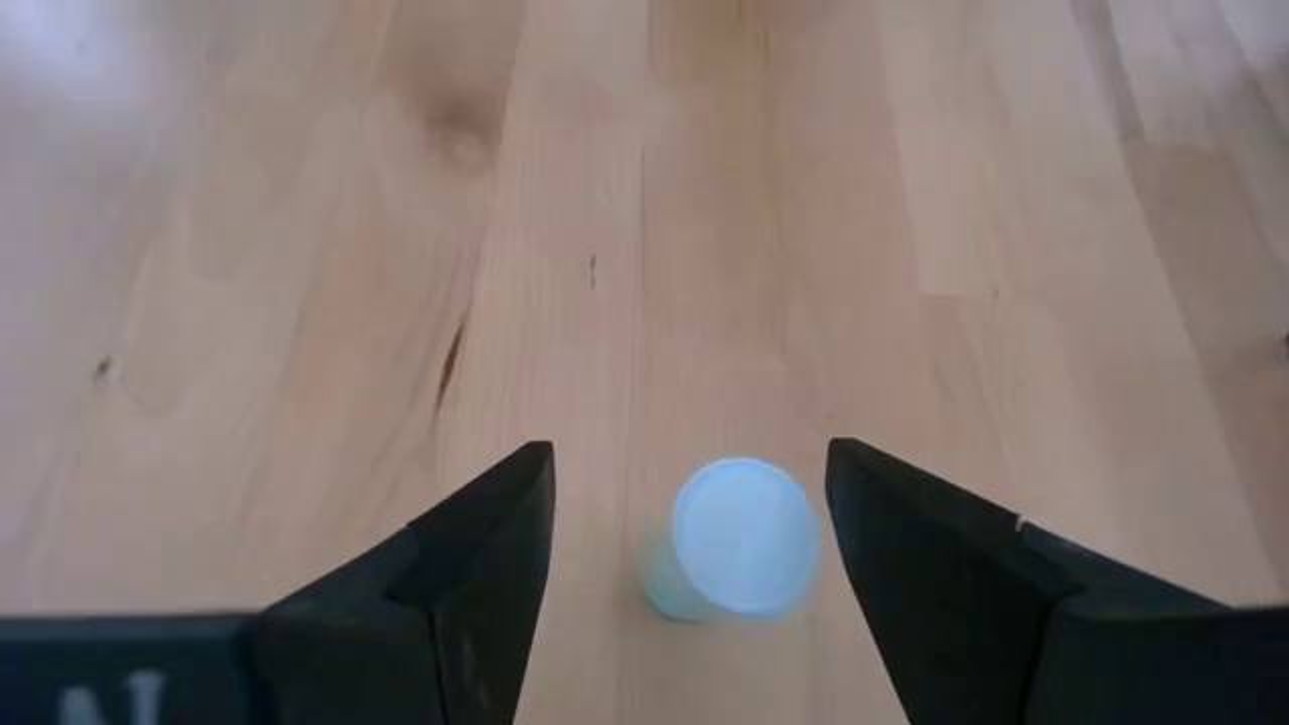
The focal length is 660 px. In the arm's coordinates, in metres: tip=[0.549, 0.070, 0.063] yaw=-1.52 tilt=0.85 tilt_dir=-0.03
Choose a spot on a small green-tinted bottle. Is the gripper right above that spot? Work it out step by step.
Small green-tinted bottle: at (744, 542)
Spot straight below the gripper: (698, 485)
Gap right in the picture ~ 0.008 m
Gap up in the picture ~ -0.009 m
Picture right, in the arm's axes = (cos(yaw), sin(yaw)) = (cos(-1.52), sin(-1.52)) = (0.051, -0.999)
Picture up, in the arm's axes = (-sin(yaw), cos(yaw)) = (0.999, 0.051)
Move = gap right * picture right + gap up * picture up = 0.008 * (0.051, -0.999) + (-0.009) * (0.999, 0.051) = (-0.009, -0.008) m
Goal = tip + move = (0.549, 0.070) + (-0.009, -0.008) = (0.540, 0.062) m
Distance to move = sqrt((-0.009)**2 + (-0.008)**2) = 0.012 m
Lined up (within 0.02 m)? 0.012 < 0.02, so yes
